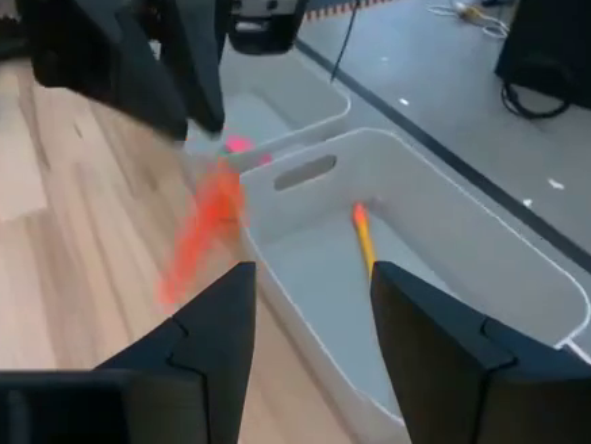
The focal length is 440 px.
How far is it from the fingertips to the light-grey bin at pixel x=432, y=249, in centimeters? 25.5 cm in a straight line.
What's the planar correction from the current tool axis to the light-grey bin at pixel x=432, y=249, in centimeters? Move 10.8 cm right and 9.7 cm down.
